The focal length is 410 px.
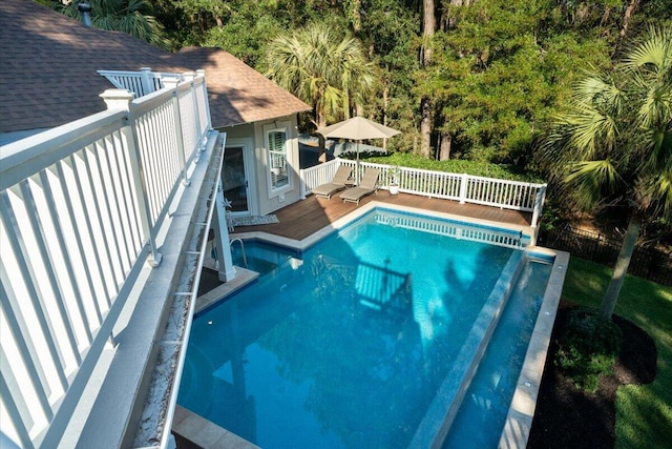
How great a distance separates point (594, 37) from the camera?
15383 millimetres

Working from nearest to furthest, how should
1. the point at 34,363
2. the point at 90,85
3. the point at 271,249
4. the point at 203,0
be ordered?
the point at 34,363
the point at 90,85
the point at 271,249
the point at 203,0

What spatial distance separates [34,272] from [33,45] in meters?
10.0

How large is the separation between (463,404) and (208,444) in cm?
391

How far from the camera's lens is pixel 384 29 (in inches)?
736

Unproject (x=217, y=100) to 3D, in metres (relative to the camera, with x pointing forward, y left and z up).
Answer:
(11.84, 3.42, 3.59)

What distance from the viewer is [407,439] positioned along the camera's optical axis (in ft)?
19.4

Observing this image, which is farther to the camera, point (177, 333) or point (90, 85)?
point (90, 85)

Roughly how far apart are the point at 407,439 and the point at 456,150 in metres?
16.8

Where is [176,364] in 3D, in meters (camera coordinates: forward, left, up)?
(2.28, 0.89, -0.78)

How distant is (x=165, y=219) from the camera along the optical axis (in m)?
3.68

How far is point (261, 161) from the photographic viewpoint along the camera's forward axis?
12.8 m

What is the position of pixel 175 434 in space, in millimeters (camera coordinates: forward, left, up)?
(5586, 2189, -2871)

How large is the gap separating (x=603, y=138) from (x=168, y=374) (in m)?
6.66

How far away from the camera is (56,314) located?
1493mm

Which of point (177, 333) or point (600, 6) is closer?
point (177, 333)

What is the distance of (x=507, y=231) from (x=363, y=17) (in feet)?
40.5

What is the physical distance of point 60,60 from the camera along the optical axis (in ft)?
29.2

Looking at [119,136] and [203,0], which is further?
[203,0]

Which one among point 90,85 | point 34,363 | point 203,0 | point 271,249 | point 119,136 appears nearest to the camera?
point 34,363

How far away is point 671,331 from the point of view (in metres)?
8.08

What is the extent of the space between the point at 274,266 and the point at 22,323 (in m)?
9.53

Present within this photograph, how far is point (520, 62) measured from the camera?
13062 millimetres
